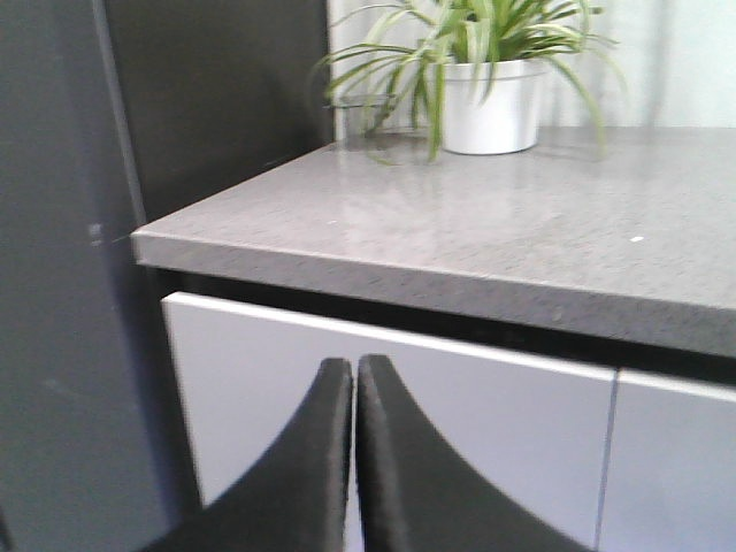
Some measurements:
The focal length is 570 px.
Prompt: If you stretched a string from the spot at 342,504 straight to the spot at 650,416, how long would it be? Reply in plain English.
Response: The distance separating the spot at 342,504 and the spot at 650,416 is roughly 434 millimeters.

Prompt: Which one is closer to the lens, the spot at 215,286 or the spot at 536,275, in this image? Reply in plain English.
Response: Between the spot at 215,286 and the spot at 536,275, the one closer to the camera is the spot at 536,275.

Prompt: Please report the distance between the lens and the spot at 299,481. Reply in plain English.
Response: The spot at 299,481 appears at a camera distance of 73 millimeters.

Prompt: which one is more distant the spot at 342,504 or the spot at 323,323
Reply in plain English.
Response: When the spot at 342,504 and the spot at 323,323 are compared by camera distance, the farther is the spot at 323,323.

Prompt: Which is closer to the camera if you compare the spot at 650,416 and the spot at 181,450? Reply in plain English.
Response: Out of the spot at 650,416 and the spot at 181,450, closest to the camera is the spot at 650,416.

